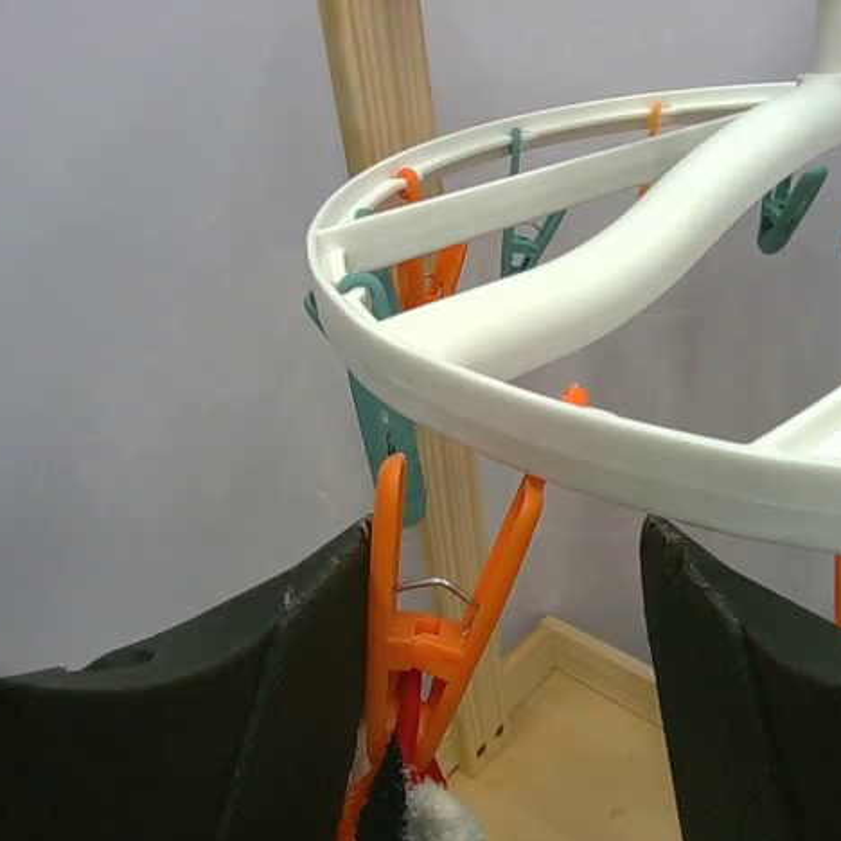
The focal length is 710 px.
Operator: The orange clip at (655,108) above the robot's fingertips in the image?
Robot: Yes.
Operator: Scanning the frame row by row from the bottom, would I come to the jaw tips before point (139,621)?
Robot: No.
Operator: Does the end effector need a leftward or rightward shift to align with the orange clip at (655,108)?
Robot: Right.
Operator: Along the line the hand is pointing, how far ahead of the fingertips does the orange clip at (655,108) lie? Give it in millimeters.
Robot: 274mm.
